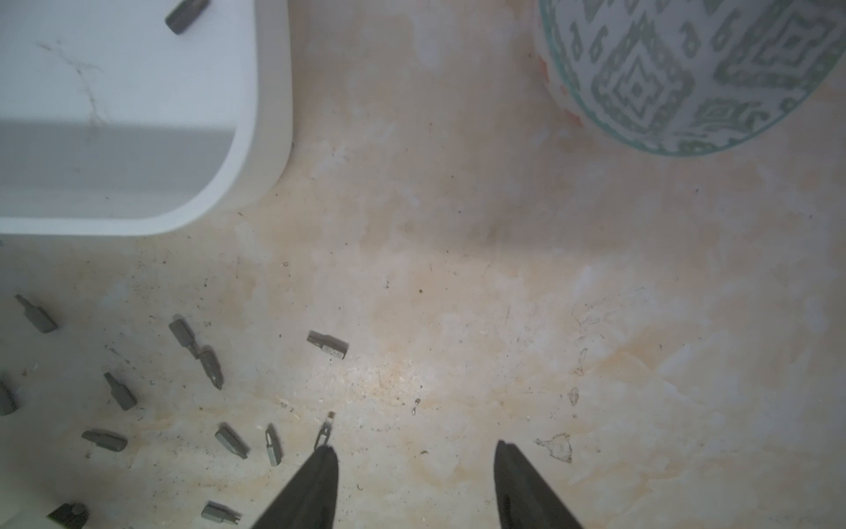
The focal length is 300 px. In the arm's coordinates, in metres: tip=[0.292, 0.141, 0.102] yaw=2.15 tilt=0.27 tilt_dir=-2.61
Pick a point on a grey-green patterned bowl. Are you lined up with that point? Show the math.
Grey-green patterned bowl: at (685, 76)
Where the gripper would land: (418, 334)
Gap right in the picture ≈ 0.127 m
Gap up in the picture ≈ 0.128 m
Picture right, in the arm's axes = (cos(yaw), sin(yaw)) = (cos(2.15), sin(2.15)) = (-0.547, 0.837)
Picture up, in the arm's axes = (-sin(yaw), cos(yaw)) = (-0.837, -0.547)
Move = gap right · picture right + gap up · picture up = 0.127 · (-0.547, 0.837) + 0.128 · (-0.837, -0.547) = (-0.177, 0.036) m
Goal = tip + move = (0.292, 0.141) + (-0.177, 0.036) = (0.115, 0.177) m
Distance to move = √((-0.177)² + 0.036²) = 0.181 m
Lined up (within 0.02 m)? 0.181 ≥ 0.02, so no
